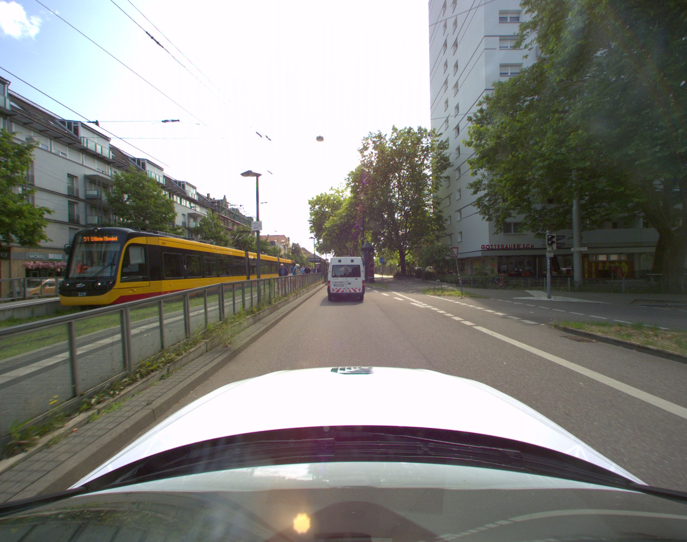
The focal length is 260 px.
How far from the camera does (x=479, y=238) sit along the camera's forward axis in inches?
1138

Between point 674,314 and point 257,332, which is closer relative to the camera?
point 257,332

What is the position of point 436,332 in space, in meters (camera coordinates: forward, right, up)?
(6.52, 2.24, -1.57)

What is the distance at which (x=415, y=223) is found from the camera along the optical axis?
34.2m

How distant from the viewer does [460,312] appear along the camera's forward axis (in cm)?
975

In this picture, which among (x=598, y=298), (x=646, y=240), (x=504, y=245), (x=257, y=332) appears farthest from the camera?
(x=646, y=240)

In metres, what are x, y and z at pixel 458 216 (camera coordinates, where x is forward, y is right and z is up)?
(34.13, 14.61, 6.98)

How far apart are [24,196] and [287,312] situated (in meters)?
24.7

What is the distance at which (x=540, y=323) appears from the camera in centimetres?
736

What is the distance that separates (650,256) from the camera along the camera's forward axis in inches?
1077

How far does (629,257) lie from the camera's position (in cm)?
2765

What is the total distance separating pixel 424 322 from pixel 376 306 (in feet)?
12.7

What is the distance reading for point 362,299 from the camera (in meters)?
13.4

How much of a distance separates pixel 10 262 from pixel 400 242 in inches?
1473

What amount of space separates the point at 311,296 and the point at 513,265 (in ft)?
89.7

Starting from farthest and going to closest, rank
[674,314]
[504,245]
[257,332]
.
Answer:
[504,245]
[674,314]
[257,332]

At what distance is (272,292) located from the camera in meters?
9.05

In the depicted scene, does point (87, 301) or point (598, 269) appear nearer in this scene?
point (87, 301)

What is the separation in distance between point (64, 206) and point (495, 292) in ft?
132

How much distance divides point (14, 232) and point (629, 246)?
51075mm

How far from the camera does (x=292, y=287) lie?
497 inches

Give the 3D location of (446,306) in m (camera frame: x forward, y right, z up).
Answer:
(11.06, 4.23, -1.58)
